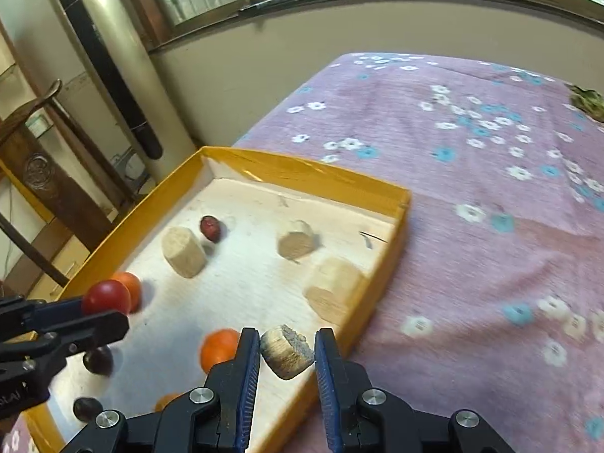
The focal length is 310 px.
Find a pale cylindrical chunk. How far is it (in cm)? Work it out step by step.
Pixel: (287, 353)
Opposite edges: (272, 328), (300, 373)
Apparent span = sqrt((300 - 272)^2 + (373 - 328)^2) = 53 px
True span: about 2.1 cm
Distance = focal length * true span / apparent span = 310 * 2.1 / 53 = 12.3 cm
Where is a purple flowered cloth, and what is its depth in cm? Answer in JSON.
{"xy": [513, 223], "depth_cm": 20.2}
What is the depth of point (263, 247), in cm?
26.1
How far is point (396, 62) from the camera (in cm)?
43.9
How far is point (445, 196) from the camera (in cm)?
24.4
